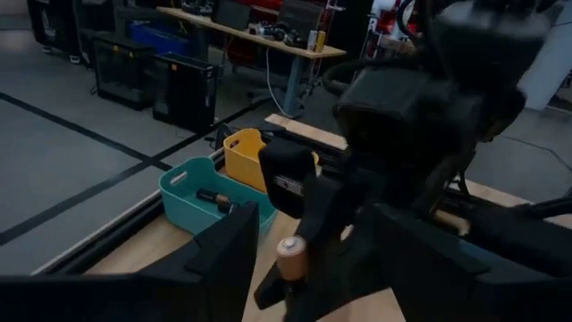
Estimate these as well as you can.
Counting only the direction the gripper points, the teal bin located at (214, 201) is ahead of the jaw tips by 29.1 cm.
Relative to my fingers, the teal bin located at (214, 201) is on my left.
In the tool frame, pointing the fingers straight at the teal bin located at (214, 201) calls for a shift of 12.0 cm left and 14.5 cm down.
